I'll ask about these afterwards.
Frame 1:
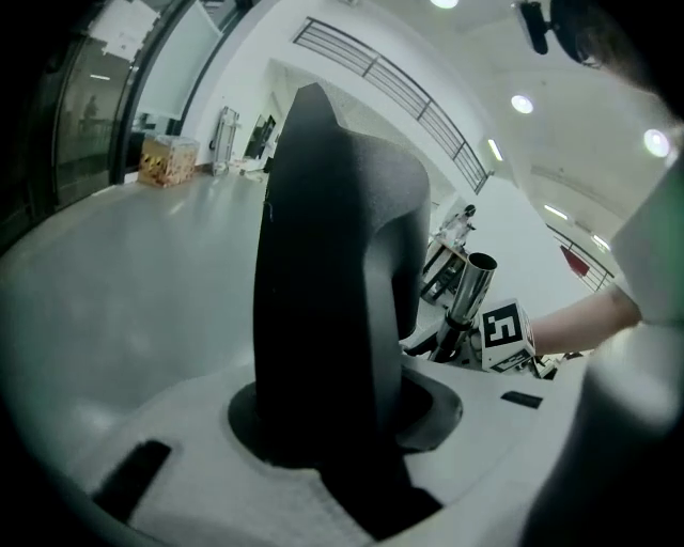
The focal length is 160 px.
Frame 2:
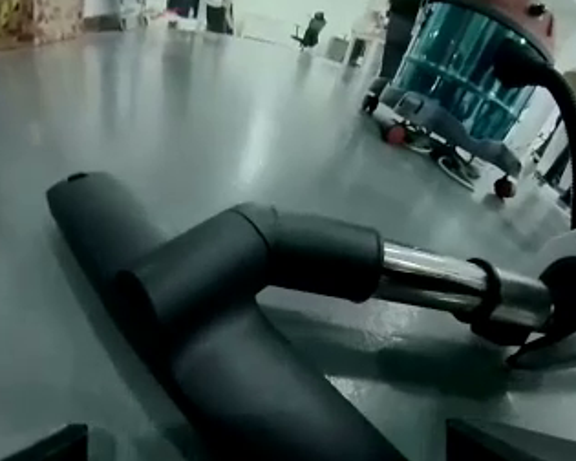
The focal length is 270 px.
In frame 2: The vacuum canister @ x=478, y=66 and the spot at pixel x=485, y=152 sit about 0.18 m from each other.
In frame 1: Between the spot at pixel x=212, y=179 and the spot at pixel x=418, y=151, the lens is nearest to the spot at pixel x=212, y=179.
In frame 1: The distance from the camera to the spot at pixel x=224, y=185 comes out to 1.83 m.
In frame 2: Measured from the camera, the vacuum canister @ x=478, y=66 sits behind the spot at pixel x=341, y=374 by 0.32 m.
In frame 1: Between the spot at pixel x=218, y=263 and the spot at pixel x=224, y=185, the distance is 1.84 m.
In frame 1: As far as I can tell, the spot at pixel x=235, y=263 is 0.87 m from the camera.
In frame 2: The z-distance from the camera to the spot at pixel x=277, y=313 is 0.17 m.
